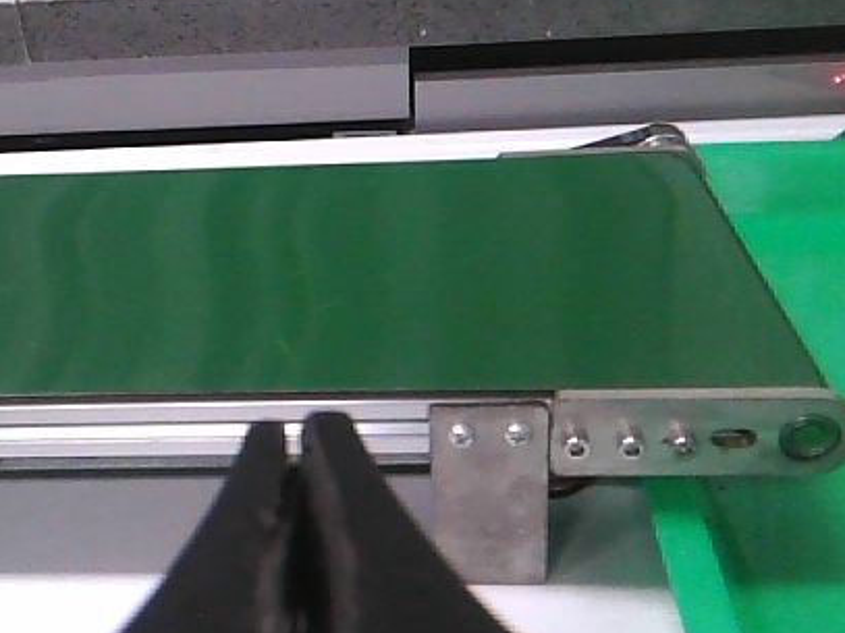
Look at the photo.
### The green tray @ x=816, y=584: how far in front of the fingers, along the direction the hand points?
14.9 cm

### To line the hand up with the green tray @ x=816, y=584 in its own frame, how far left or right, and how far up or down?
right: 15.1 cm, down: 13.6 cm

